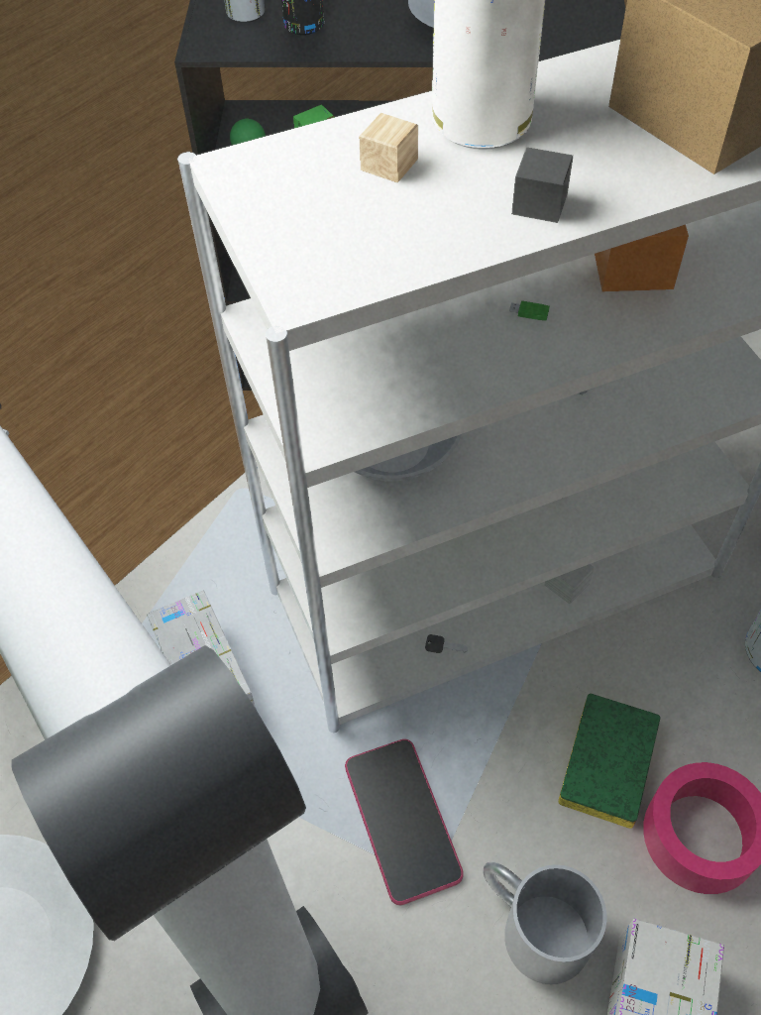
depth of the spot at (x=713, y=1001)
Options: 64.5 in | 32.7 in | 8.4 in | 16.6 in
32.7 in
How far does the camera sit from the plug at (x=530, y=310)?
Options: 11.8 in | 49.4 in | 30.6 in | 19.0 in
30.6 in
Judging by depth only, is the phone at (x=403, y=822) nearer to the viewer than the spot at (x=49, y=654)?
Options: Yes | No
No
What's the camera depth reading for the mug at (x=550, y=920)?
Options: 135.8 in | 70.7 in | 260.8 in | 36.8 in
36.8 in
